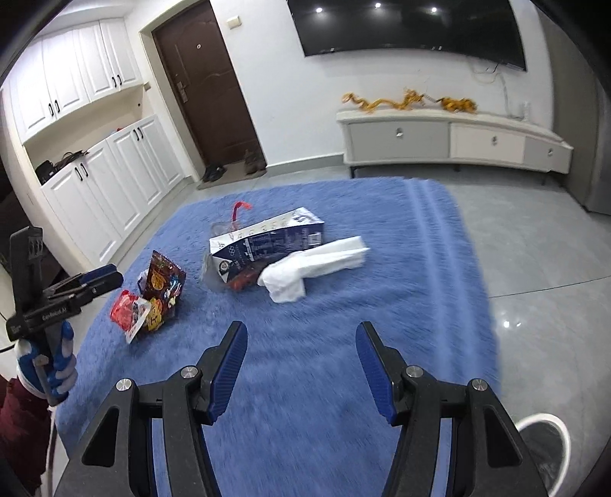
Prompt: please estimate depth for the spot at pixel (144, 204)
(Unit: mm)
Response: about 1730 mm

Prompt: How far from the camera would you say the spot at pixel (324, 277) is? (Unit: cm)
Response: about 25.2 cm

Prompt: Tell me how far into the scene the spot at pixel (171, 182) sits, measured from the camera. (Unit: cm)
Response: about 203.7 cm

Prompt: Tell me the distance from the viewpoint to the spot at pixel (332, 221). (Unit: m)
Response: about 0.316 m

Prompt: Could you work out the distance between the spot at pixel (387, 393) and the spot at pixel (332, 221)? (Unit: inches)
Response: about 10.5 in

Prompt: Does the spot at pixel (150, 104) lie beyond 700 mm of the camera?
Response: yep

